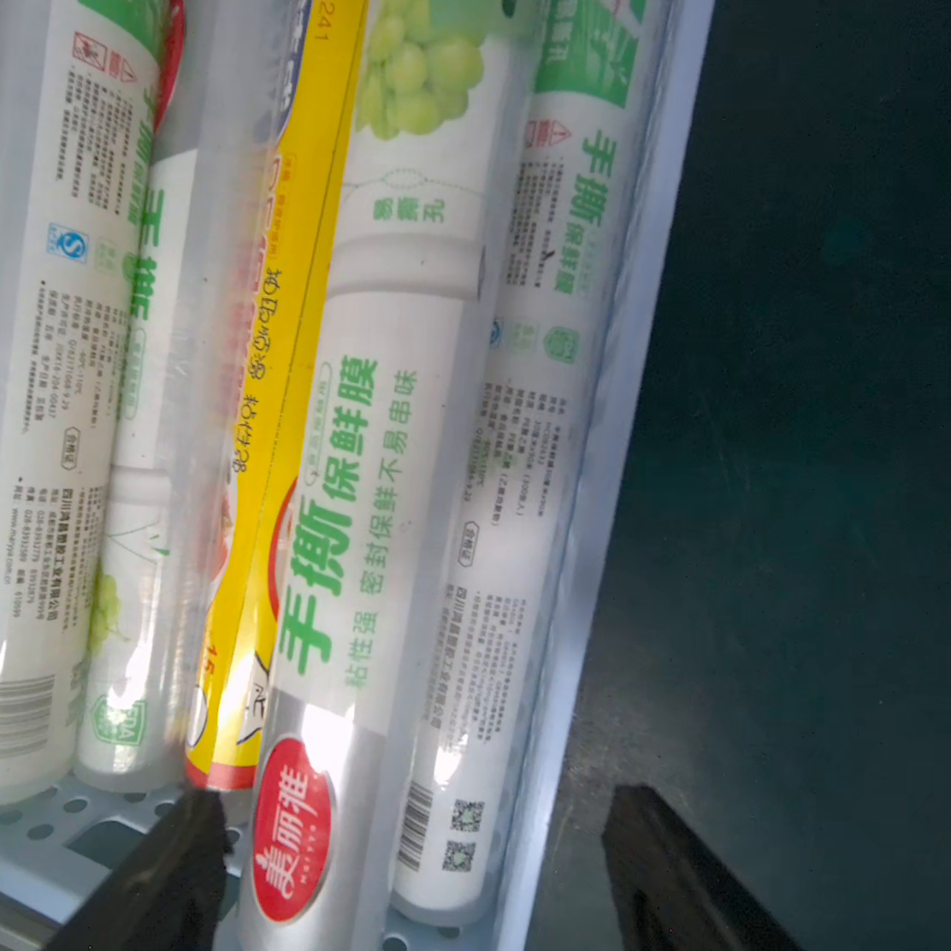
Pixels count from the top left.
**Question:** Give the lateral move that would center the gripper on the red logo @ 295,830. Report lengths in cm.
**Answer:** Left: 3.3 centimeters

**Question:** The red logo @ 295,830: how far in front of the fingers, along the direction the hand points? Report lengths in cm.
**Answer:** About 4.4 centimeters

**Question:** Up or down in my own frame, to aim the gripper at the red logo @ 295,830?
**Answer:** Down

